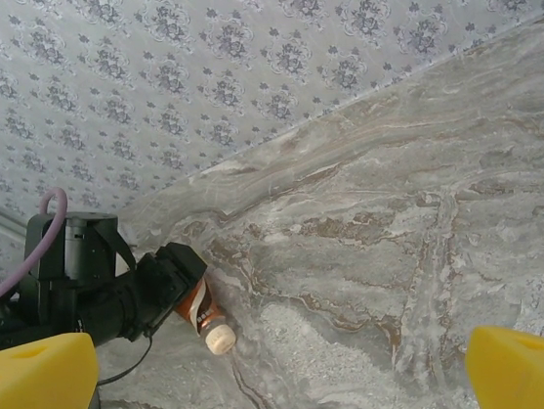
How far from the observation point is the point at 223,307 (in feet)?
1.613

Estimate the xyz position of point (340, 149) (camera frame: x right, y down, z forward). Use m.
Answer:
(0.096, -0.078, 0.536)

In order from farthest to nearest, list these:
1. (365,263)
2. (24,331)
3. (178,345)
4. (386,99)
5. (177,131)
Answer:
1. (177,131)
2. (386,99)
3. (178,345)
4. (365,263)
5. (24,331)

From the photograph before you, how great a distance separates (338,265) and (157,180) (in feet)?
1.496

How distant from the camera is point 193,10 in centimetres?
49.8

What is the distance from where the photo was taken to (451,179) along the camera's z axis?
414 millimetres

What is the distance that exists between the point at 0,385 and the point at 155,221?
2.117 ft

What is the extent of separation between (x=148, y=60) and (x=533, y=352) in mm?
585

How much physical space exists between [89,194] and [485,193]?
722 millimetres

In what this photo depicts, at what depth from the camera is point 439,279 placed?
363mm

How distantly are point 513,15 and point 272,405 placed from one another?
1.854ft

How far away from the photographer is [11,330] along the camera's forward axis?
28.2 cm

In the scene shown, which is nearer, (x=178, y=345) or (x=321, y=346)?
(x=321, y=346)

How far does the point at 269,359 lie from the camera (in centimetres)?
41.5

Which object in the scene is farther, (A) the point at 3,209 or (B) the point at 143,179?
(A) the point at 3,209

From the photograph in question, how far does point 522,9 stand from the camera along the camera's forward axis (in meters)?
0.490

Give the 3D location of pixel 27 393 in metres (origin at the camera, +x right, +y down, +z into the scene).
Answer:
(-0.046, 0.036, 0.072)

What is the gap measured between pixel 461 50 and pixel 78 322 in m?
0.574

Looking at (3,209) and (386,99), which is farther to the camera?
(3,209)

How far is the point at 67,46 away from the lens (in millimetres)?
539

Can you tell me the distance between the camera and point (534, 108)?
407 mm

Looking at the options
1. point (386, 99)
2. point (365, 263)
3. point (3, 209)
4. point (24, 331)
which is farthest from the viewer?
point (3, 209)

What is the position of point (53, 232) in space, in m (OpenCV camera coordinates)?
(-0.175, 0.022, 0.306)
